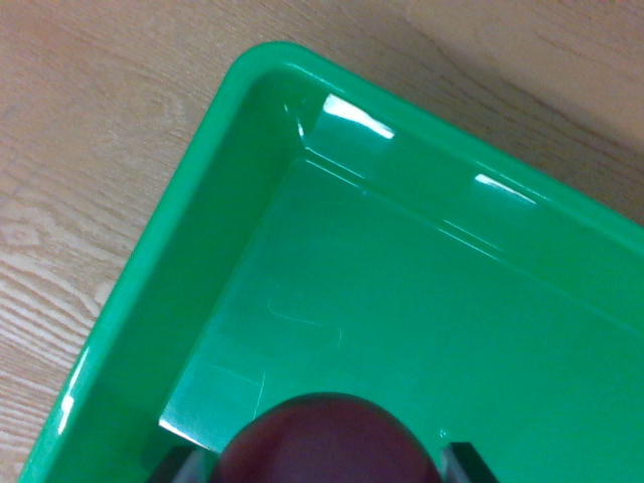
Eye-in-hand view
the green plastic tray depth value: 39 centimetres
